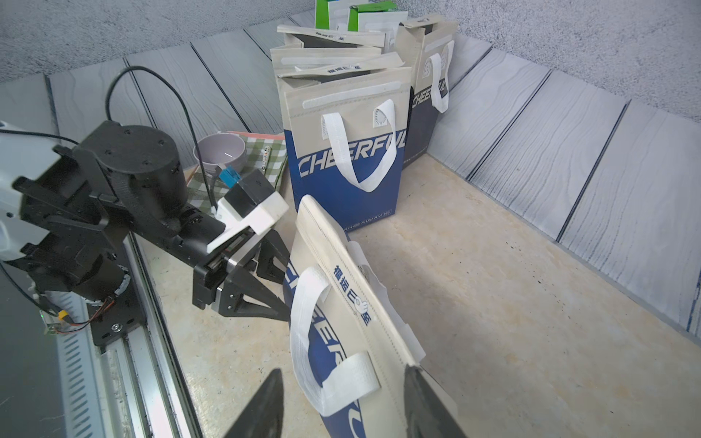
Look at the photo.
(1) What is the projected distance from the fingertips to the white handle at [332, 119] along the approach direction (cm)? Leave out the unit.
Solution: 30.9
(2) Left or right of the gripper: the white handle at [332, 119]?
Solution: left
(3) From the end effector's own viewpoint, up or down to point at the white handle at [332, 119]?
Solution: up
